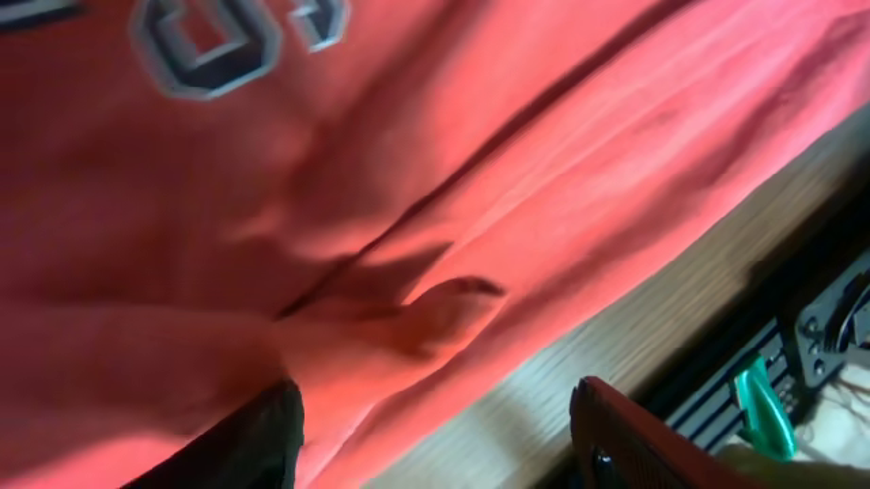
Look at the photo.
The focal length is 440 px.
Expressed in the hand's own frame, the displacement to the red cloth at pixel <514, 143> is 25 millimetres right, 39 millimetres up and 72 millimetres forward.
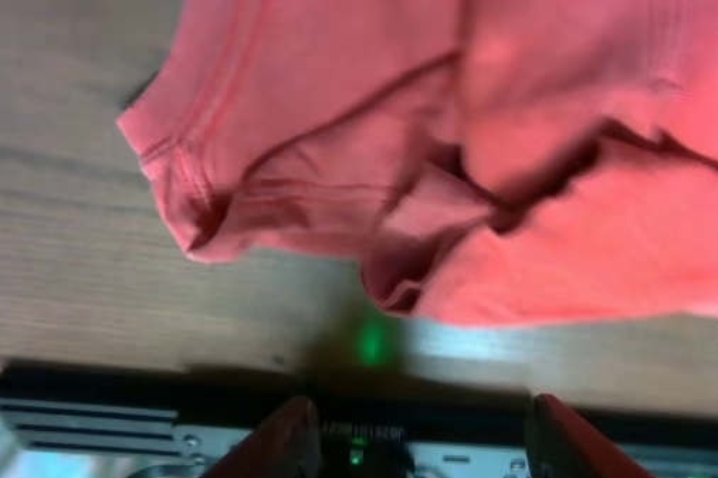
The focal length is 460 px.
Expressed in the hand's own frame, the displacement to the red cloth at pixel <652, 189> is 72 millimetres right, 28 millimetres up and 67 millimetres forward.
